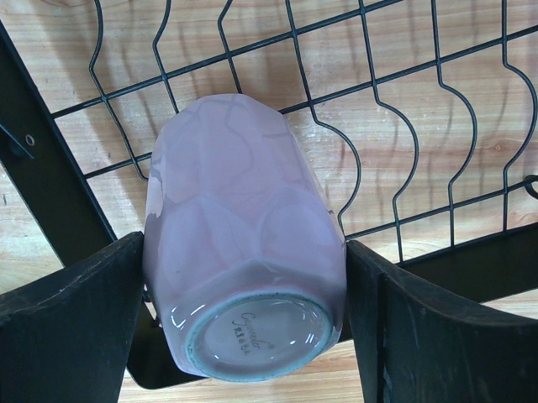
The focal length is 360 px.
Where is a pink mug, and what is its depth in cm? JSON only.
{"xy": [242, 227], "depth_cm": 10.8}
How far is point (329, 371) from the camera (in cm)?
32.0
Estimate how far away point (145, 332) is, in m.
0.229
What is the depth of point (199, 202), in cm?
11.8
